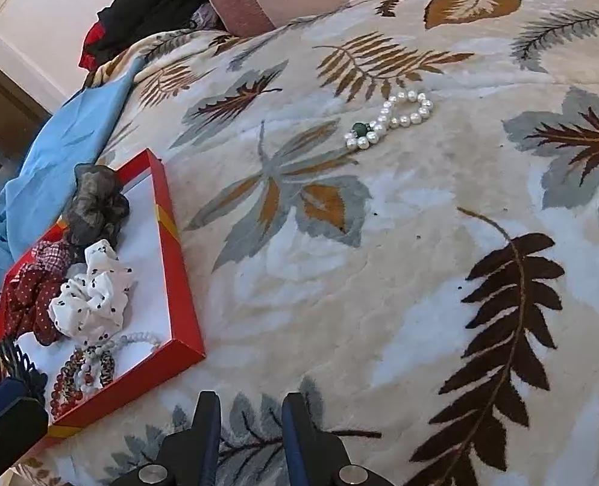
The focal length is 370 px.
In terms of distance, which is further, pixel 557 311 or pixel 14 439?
pixel 557 311

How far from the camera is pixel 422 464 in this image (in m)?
0.14

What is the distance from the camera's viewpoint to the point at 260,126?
344 millimetres

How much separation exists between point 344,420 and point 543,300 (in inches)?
4.74

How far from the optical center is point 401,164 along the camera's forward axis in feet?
0.84

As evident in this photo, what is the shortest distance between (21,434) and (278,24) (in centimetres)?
67.3

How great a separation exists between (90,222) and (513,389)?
0.34 m

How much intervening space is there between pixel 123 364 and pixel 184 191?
176 millimetres

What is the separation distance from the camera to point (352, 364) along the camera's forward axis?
181mm

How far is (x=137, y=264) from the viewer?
11.66 inches

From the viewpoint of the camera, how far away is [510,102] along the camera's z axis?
0.25 meters

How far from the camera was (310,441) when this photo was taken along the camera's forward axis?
8.8 cm

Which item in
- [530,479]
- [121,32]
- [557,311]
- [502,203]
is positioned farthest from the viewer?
[121,32]

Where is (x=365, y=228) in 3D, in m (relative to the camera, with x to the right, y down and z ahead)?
(0.042, -0.010, 0.234)

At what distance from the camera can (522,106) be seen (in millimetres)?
241

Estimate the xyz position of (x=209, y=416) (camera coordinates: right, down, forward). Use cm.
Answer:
(-2.6, 5.1, 9.7)

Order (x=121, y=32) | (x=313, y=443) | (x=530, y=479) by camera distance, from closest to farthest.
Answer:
1. (x=313, y=443)
2. (x=530, y=479)
3. (x=121, y=32)

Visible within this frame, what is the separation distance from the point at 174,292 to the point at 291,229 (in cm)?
9.1

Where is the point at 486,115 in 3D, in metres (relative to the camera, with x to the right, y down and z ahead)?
(0.146, -0.104, 0.250)

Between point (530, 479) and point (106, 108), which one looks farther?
point (106, 108)

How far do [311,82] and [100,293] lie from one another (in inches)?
11.34

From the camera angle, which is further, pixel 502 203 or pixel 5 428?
pixel 502 203

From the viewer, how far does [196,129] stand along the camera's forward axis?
0.41 meters
